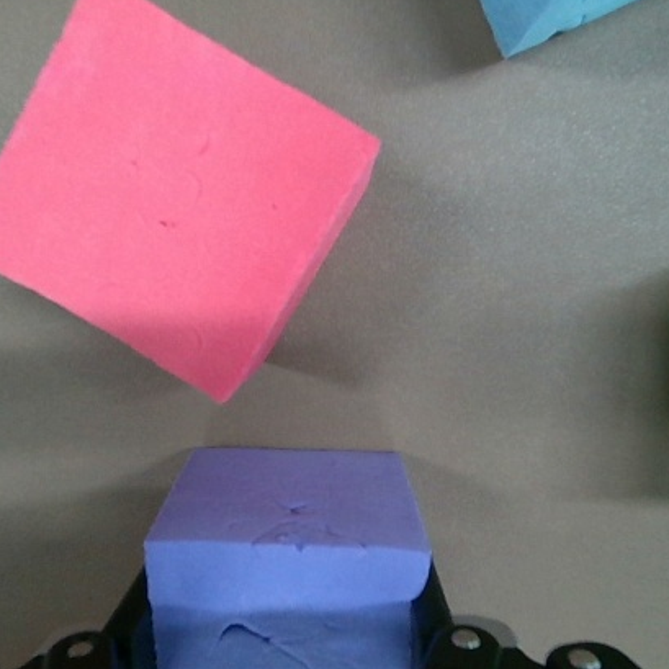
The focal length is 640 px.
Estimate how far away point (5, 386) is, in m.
0.186
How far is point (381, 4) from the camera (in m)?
0.170
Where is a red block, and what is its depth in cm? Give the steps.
Pixel: (169, 193)
Edges: (88, 321), (242, 58)
Size in the image = √((242 - 88)² + (321 - 58)²) = 305 px
Real size ≈ 5.7 cm
Depth = focal length × real size / size in the image = 640 × 5.7 / 305 = 12.0 cm
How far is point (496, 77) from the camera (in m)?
0.172
